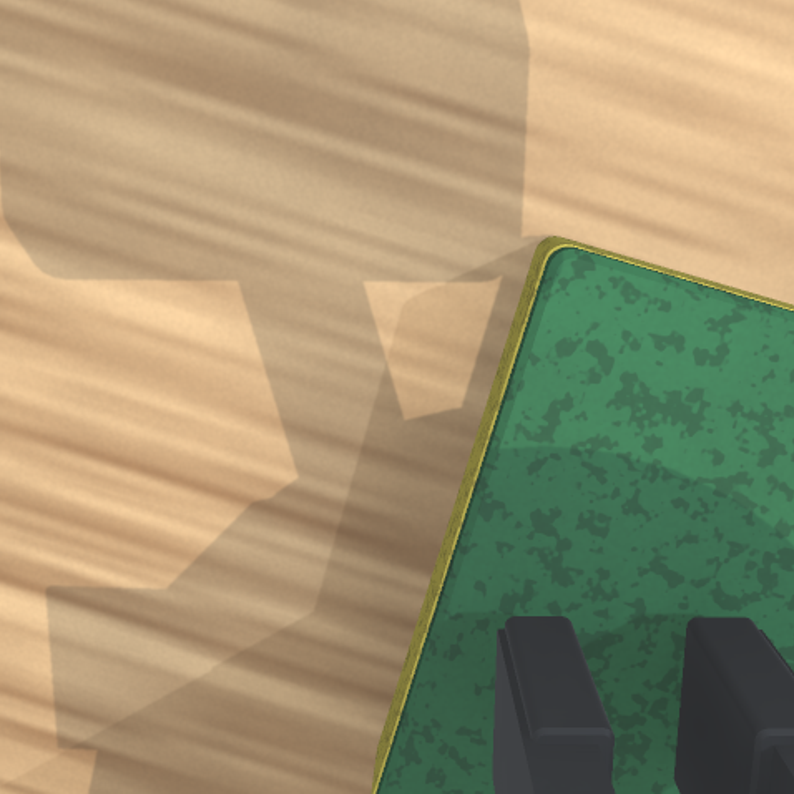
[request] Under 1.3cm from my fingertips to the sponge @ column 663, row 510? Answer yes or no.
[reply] No
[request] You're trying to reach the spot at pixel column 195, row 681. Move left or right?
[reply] Should be left.
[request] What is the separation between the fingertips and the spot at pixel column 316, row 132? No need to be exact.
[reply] 9cm in a straight line.
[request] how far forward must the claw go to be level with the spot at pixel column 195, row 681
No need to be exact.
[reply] 3cm ahead.
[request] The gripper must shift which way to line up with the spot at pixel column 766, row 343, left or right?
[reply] Right, I think.
